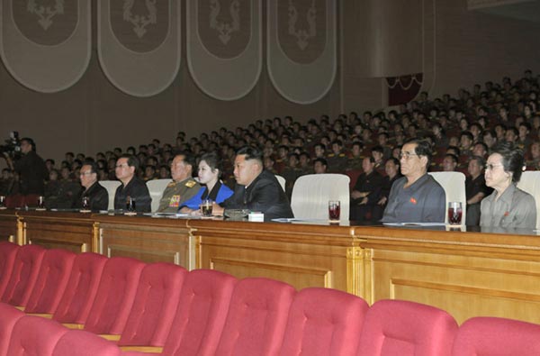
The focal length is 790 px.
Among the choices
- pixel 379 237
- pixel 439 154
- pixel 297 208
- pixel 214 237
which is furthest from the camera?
pixel 439 154

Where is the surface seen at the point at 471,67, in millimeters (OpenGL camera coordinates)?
(3863, 2126, -15242)

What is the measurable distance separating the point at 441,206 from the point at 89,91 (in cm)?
1076

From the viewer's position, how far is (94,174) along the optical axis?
6.71 metres

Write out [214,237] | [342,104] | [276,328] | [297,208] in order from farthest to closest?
1. [342,104]
2. [297,208]
3. [214,237]
4. [276,328]

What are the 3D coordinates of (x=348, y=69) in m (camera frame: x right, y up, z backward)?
(1.58, 2.16, -15.88)

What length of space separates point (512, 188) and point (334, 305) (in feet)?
6.00

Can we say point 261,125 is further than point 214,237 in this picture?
Yes

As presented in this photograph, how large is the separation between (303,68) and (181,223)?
11594 millimetres

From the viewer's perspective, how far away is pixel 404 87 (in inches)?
614

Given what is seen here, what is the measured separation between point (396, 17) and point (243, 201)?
11257 millimetres

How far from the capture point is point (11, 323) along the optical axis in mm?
2078

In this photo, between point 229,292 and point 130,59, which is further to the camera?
point 130,59

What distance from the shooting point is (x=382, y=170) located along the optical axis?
906 cm

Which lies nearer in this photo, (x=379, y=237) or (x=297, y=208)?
(x=379, y=237)

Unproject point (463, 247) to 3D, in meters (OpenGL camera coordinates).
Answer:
(0.62, -0.22, -2.52)

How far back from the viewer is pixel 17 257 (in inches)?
164

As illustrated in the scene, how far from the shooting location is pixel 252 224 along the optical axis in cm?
343

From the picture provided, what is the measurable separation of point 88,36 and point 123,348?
11.2 meters

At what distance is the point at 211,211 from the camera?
14.3 feet

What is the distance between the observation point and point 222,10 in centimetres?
1434

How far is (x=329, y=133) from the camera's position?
39.7 feet

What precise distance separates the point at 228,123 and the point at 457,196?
36.0ft
